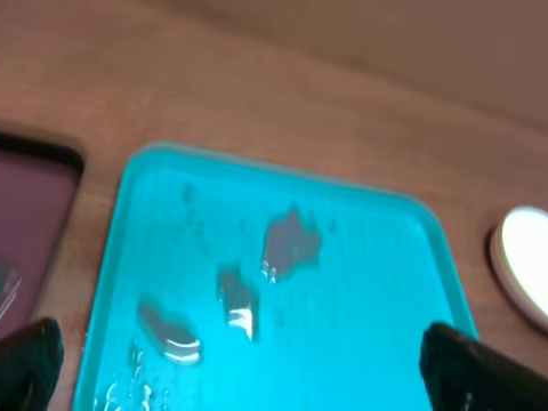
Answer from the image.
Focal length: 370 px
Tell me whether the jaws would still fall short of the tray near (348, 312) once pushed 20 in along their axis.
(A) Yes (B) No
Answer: (B) No
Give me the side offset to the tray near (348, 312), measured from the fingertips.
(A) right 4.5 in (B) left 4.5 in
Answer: (A) right 4.5 in
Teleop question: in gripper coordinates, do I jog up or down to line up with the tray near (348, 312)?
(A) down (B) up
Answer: (A) down
